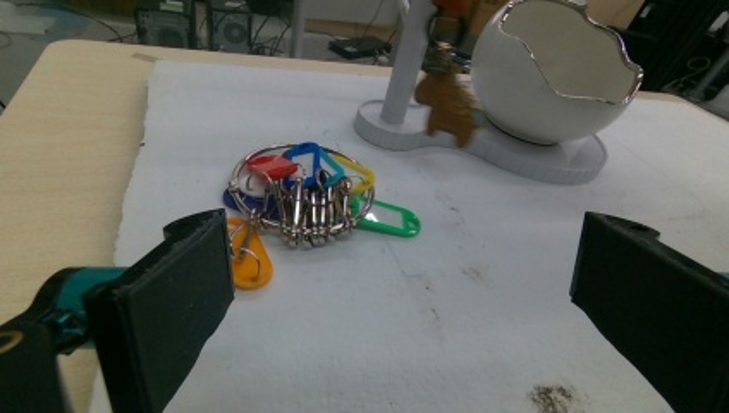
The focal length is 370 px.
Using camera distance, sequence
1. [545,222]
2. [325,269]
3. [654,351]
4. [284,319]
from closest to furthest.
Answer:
[654,351] < [284,319] < [325,269] < [545,222]

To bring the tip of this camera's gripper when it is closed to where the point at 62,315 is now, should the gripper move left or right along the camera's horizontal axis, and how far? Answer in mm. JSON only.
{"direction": "left", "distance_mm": 57}

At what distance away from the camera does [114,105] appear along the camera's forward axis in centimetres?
29.3

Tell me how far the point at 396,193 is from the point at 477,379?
129 mm

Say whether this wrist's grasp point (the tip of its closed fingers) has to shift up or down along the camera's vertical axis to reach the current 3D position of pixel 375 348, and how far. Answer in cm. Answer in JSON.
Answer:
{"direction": "down", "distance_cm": 5.7}

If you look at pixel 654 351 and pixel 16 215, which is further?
pixel 16 215

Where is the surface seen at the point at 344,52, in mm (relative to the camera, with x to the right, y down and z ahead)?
(-120, -923, 2231)

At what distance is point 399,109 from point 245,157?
128mm

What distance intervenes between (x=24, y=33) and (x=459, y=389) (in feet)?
7.51

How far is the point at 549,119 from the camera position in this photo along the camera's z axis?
296mm

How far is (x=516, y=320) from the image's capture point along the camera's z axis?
0.20 meters

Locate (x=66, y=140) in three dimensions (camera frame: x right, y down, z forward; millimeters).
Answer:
(-204, -45, 253)

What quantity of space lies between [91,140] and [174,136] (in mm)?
62

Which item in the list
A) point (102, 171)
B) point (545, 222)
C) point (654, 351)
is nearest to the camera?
point (654, 351)

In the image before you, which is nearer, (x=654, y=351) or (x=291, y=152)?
(x=654, y=351)

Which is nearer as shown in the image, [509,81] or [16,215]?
[16,215]

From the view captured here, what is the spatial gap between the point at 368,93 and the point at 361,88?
0.01 m

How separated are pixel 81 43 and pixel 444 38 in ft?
1.14

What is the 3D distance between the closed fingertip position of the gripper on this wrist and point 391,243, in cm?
10.9

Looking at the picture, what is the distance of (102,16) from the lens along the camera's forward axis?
6.393ft

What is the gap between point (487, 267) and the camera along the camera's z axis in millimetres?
224

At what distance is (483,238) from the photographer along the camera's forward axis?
0.24 meters

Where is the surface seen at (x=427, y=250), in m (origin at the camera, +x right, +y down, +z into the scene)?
(0.037, 0.026, 0.224)

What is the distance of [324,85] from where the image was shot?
14.12 inches

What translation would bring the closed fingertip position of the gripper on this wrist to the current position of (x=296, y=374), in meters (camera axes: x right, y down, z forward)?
(-0.038, 0.062, 0.040)

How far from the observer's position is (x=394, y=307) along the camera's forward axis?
188mm

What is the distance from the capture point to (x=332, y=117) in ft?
1.04
